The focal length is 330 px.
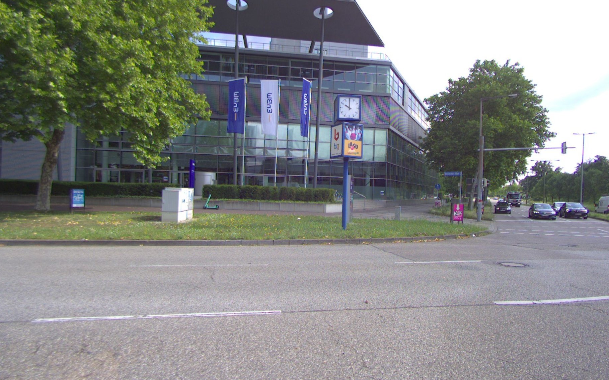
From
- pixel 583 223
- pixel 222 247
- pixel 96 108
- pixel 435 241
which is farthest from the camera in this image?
pixel 583 223

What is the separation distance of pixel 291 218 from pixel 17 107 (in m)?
15.1

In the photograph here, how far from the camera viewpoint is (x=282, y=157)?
38891mm

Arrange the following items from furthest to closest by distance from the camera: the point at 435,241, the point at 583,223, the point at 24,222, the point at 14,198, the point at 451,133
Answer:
the point at 451,133 → the point at 583,223 → the point at 14,198 → the point at 24,222 → the point at 435,241

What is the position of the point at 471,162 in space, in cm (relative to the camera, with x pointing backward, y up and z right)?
(-4112, 337, 2101)

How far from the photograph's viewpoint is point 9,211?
1982 centimetres

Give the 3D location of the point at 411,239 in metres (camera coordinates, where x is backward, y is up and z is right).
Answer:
(-13.23, -1.92, 4.31)

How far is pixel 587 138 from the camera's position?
4289 centimetres

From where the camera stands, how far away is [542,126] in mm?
32763

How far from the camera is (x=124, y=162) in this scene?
43.0 metres

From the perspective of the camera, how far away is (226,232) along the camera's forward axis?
13.8 m

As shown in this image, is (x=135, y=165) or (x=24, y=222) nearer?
(x=24, y=222)

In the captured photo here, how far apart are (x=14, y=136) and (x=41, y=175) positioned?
26644 millimetres

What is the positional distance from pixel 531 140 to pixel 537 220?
748 cm

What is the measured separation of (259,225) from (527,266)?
11379 mm

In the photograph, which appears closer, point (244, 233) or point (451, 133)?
point (244, 233)

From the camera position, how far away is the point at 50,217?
654 inches

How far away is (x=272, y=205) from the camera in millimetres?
25740

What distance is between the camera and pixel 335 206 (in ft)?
87.5

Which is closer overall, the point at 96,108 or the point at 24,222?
the point at 96,108

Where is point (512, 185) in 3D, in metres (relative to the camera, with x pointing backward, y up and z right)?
(-60.37, 0.69, 38.59)

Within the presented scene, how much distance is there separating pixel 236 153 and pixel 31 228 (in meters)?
25.7

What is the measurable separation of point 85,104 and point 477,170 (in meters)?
45.5
